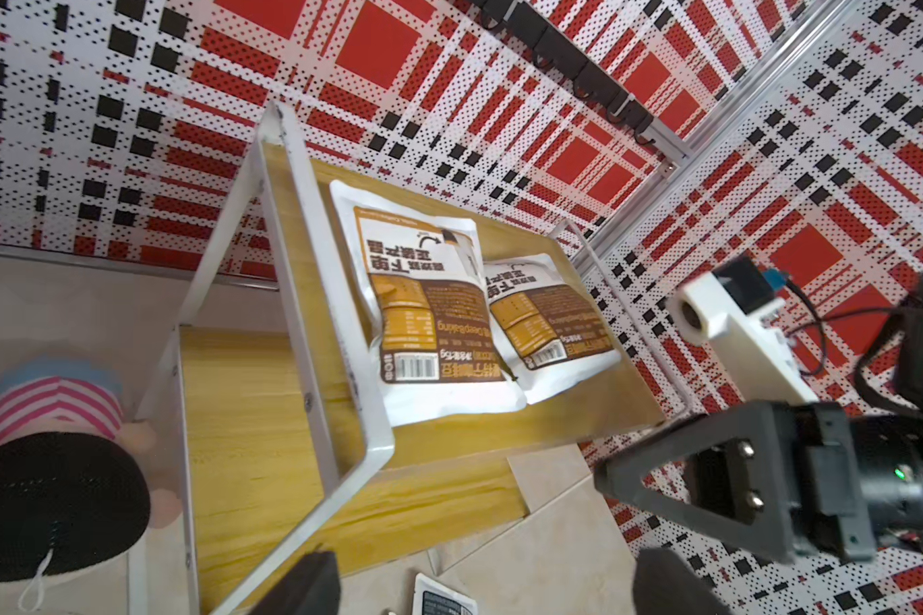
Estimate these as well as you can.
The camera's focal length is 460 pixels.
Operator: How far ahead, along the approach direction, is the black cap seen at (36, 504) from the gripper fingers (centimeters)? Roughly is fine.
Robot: The black cap seen at (36, 504): 15 cm.
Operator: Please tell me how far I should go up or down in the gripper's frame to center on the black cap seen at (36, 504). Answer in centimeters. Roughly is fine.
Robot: Move 14 cm down.
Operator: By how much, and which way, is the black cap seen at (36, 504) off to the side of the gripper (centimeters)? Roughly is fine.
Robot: Something like 29 cm to the left.
